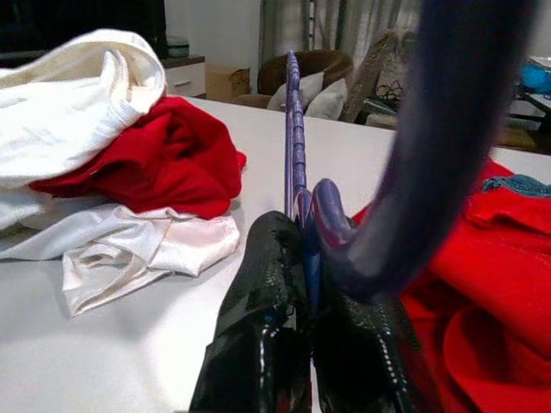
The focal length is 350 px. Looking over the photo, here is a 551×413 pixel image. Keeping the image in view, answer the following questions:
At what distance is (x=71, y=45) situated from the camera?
0.918 ft

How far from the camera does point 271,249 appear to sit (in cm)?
7.3

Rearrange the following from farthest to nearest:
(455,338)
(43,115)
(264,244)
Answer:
(43,115), (455,338), (264,244)

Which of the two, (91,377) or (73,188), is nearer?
(91,377)

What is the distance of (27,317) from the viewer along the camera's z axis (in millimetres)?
231

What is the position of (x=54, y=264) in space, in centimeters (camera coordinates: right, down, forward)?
(-17.2, 4.9, 27.4)

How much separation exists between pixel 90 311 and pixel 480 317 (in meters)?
0.24

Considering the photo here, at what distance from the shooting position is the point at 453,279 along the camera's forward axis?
0.570 ft

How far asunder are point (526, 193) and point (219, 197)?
0.944 feet

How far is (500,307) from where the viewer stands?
0.517ft

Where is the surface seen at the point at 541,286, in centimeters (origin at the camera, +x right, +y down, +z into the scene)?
(13.0, 4.1, 16.7)

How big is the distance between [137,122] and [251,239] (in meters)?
0.21

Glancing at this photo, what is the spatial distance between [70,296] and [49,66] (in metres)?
0.19

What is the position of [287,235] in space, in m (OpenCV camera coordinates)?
(0.003, 0.007, 0.079)

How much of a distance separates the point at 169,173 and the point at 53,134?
82mm

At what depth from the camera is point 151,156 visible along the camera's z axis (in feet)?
0.86

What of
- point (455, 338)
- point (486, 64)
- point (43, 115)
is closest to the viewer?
point (486, 64)

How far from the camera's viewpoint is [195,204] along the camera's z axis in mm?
312

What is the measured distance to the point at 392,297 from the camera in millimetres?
61

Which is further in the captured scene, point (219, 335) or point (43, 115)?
point (43, 115)

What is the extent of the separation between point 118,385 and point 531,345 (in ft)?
0.68

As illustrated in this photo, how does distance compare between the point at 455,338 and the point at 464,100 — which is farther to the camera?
the point at 455,338

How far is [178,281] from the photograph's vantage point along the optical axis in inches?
10.64
